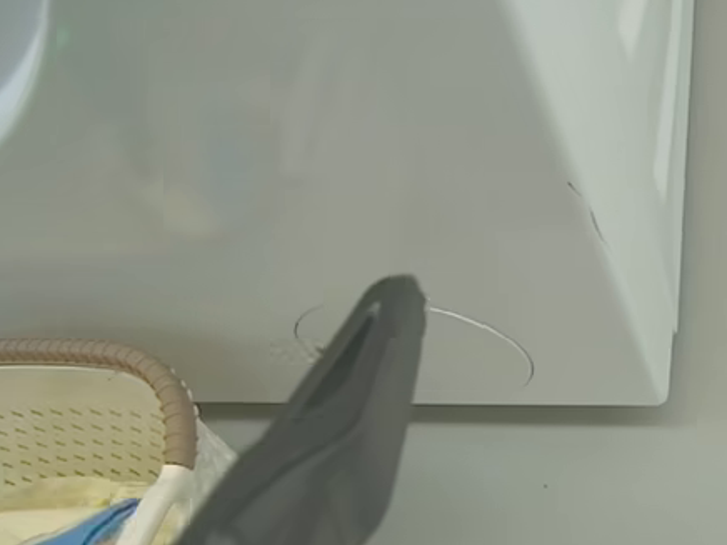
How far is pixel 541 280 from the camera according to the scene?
0.975 feet

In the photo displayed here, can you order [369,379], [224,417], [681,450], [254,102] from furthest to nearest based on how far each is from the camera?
1. [224,417]
2. [681,450]
3. [254,102]
4. [369,379]

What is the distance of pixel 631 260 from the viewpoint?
299 mm

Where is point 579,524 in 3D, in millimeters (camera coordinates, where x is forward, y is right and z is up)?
(394, 102, -121)

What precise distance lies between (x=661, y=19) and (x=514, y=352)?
193 millimetres

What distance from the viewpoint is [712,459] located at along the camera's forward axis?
378 mm

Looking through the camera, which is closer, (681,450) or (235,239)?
(235,239)

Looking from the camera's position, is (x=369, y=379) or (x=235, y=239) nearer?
(x=369, y=379)

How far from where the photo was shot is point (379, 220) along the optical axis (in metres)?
0.290

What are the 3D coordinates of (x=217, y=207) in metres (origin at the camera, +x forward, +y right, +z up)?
(0.308, -0.049, 0.024)

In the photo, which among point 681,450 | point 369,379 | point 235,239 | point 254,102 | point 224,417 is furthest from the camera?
point 224,417

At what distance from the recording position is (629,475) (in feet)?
1.291

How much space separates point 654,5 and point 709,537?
254 millimetres

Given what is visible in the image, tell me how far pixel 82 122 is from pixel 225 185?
0.046 m

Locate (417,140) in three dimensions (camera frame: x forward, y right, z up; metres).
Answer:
(0.246, 0.016, 0.039)

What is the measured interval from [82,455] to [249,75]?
0.312 meters

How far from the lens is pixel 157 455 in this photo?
46.8 centimetres

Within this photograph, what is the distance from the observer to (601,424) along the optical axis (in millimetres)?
414

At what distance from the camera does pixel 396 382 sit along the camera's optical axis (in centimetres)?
9.7

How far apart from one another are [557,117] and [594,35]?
0.055 metres

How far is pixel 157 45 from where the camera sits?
24.1 cm

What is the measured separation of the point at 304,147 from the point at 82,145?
78 mm

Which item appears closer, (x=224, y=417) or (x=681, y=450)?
(x=681, y=450)
